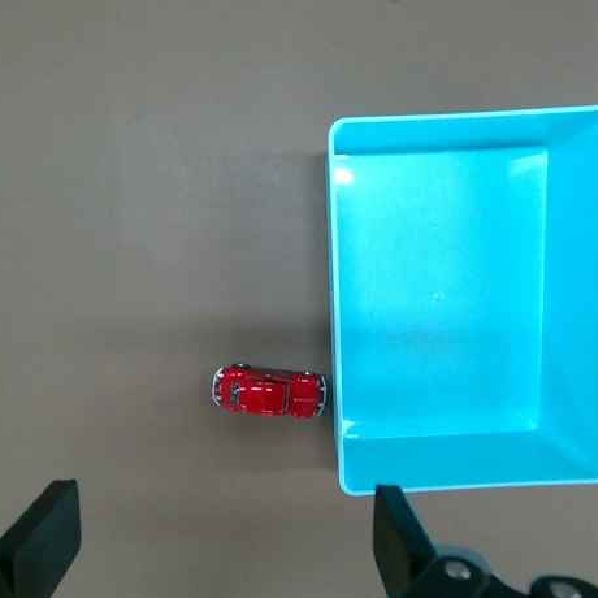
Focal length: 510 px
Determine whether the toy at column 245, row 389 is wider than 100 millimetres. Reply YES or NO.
NO
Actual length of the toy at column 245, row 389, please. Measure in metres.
Approximately 0.115 metres
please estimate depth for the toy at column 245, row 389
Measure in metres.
Approximately 0.492 metres
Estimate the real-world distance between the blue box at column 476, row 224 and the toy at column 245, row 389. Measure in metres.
Approximately 0.285 metres
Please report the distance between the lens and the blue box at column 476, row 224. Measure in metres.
Approximately 0.506 metres
